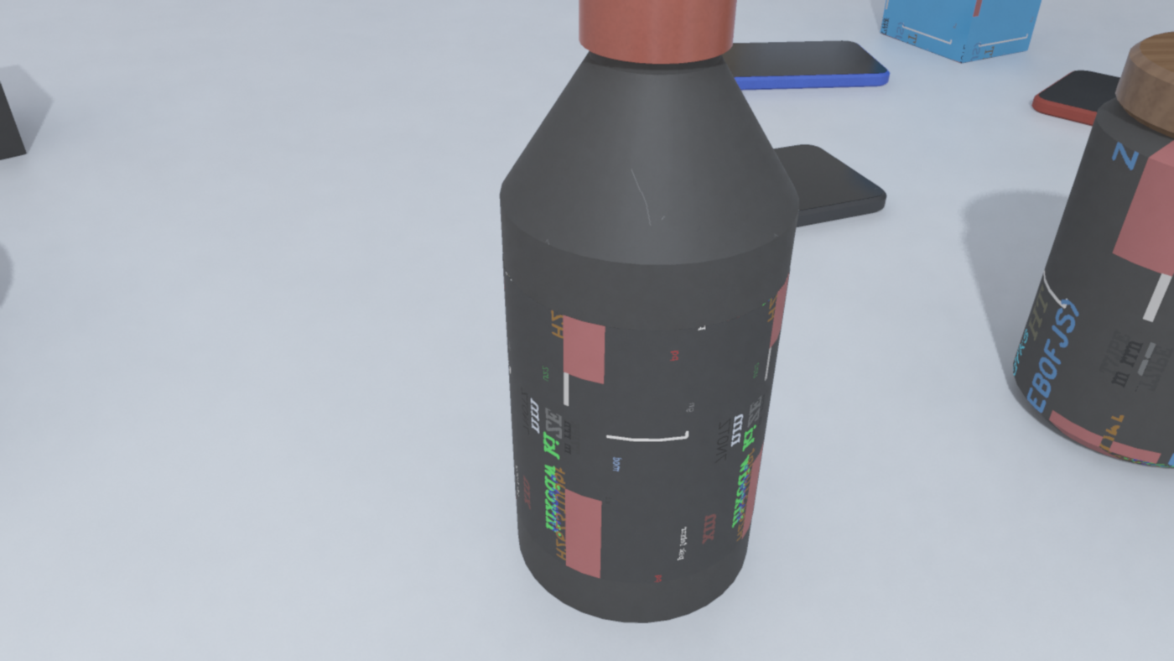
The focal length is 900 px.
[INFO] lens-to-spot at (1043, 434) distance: 11.2 inches
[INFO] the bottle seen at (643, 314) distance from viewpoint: 6.8 inches
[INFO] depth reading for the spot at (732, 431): 7.8 inches
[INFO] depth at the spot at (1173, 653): 8.6 inches
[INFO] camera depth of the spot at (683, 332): 6.9 inches
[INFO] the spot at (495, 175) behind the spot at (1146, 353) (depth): 7.7 inches
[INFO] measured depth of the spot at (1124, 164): 9.4 inches
